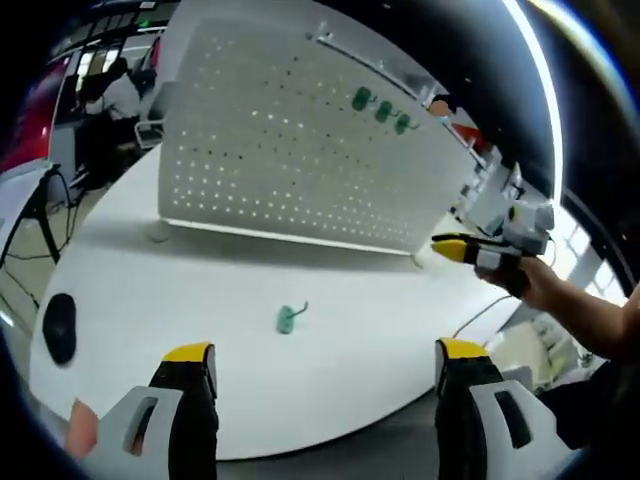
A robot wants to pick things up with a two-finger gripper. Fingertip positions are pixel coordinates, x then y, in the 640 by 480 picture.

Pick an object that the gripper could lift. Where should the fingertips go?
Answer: [[276, 305], [302, 323]]

